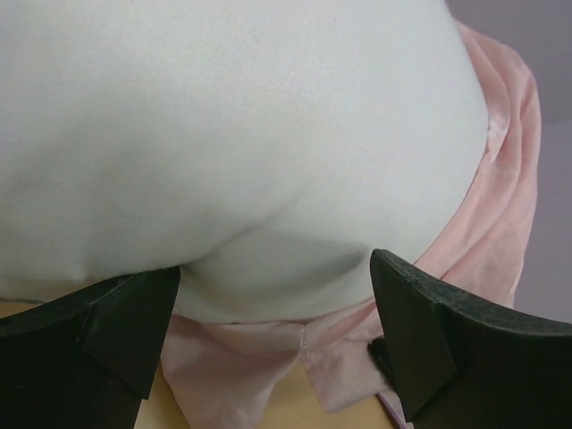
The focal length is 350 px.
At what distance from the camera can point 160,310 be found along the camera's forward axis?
12.8 centimetres

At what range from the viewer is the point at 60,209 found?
91mm

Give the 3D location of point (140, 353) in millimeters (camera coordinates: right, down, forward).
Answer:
(-48, 43, 112)

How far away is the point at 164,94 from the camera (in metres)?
0.084

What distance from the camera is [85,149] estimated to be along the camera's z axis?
84 millimetres

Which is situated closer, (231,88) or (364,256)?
(231,88)

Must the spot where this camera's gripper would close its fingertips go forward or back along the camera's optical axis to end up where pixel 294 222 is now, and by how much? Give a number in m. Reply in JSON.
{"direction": "back", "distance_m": 0.029}

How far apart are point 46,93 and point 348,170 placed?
88 millimetres

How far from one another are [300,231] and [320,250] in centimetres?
1.5

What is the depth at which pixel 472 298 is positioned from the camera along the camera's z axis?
0.302 ft

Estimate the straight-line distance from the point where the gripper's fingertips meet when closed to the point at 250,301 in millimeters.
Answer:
22

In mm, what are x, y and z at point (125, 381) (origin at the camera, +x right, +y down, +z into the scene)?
(-48, 47, 101)

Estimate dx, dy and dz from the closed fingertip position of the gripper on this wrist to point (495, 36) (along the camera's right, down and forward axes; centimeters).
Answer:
(33.3, -30.6, 39.7)

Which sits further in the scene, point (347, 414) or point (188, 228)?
point (347, 414)

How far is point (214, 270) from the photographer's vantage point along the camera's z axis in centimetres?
13.1

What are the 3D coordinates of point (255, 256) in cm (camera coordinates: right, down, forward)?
(-1.2, 1.3, 12.7)

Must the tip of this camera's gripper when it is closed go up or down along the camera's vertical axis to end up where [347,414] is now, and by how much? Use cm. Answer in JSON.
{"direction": "down", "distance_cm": 20.5}

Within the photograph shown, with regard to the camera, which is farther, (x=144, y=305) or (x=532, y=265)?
(x=532, y=265)

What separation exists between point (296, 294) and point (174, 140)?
0.290ft

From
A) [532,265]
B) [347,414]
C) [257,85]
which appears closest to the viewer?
[257,85]

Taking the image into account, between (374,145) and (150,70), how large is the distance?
0.079m

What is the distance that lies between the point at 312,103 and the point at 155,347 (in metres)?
0.099

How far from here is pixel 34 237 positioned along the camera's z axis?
0.094m

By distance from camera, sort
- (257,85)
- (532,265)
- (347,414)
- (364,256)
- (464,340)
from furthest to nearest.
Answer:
(532,265) → (347,414) → (364,256) → (257,85) → (464,340)

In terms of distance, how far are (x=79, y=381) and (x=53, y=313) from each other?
1.7 cm

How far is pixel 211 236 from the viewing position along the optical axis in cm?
11.1

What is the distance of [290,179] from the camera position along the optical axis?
110 mm
